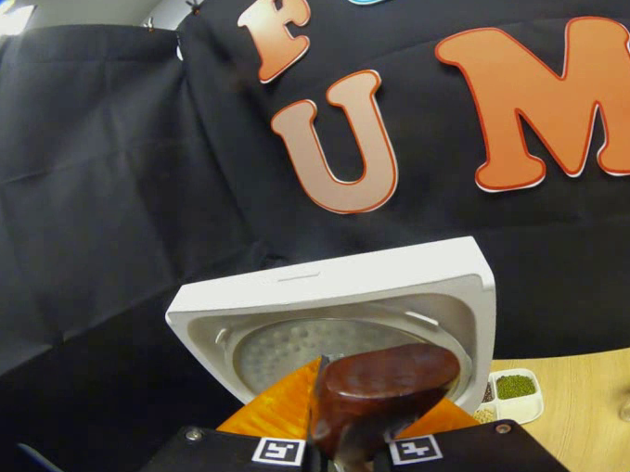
[INFO] the spot at x=348, y=309 vs the spot at x=165, y=359 closest: the spot at x=348, y=309
[INFO] the spot at x=461, y=418 vs the spot at x=550, y=45 closest: the spot at x=461, y=418
[INFO] viewer distance to the spot at x=538, y=223: 38.9 cm
[INFO] straight-line distance the spot at x=538, y=223 to the spot at x=550, y=45: 34.1 cm
[INFO] straight-line distance the spot at x=431, y=67 to the spot at x=505, y=236: 35.3 cm
[INFO] the spot at x=505, y=236 observed depth: 43.5 cm
[INFO] the spot at x=431, y=67 distance from lens: 39.3 cm
